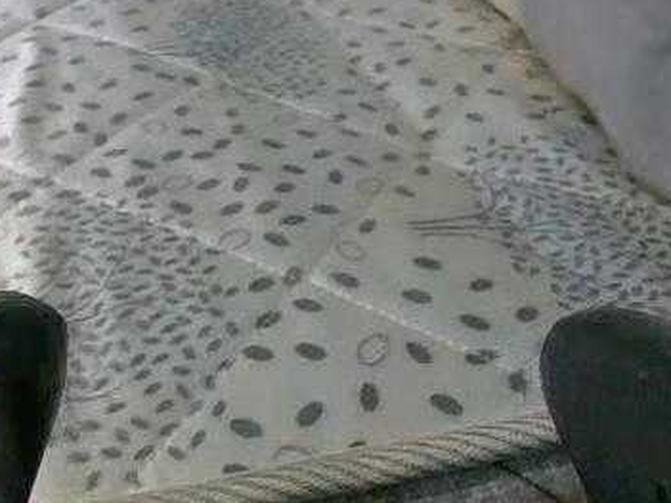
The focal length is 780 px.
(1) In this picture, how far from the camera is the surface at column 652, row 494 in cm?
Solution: The surface at column 652, row 494 sits about 8.0 centimeters away.
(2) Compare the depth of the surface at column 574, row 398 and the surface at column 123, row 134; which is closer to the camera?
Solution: Closer: the surface at column 574, row 398
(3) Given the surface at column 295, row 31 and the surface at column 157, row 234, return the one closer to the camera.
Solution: The surface at column 157, row 234, I think.
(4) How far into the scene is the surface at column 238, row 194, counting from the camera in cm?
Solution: 26.9 centimeters, roughly.
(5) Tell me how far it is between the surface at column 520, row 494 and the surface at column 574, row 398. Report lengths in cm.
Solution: It's about 10.5 centimeters.
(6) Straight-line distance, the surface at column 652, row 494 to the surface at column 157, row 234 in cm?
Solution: Roughly 19.4 centimeters.
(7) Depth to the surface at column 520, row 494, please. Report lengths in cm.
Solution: It's 19.4 centimeters away.
